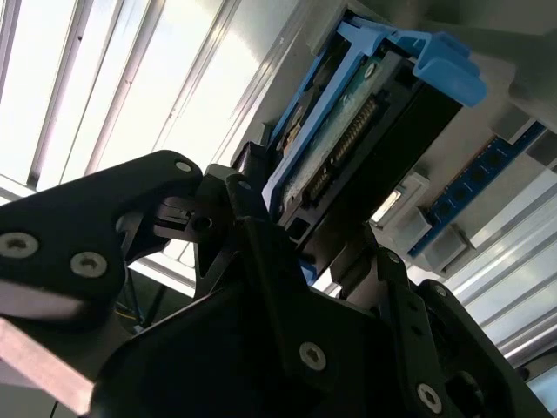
**need distance the point at (310, 202) to the disk at pixel (365, 97)**
3.5 cm.

**What is the true 3D distance from the point at (196, 113) to the point at (443, 240)?**
22.1 cm.

**Give the depth of the point at (443, 240) relative to the camera.**
28.3 cm.

**In this image, which is closer: the point at (298, 134) or the point at (428, 144)?**
The point at (428, 144).

**Depth order question: does the point at (418, 337) come after the point at (310, 202) going away from the camera? Answer yes or no.**
No.

**camera to the disk at pixel (365, 97) distance pls**
10.1 cm.

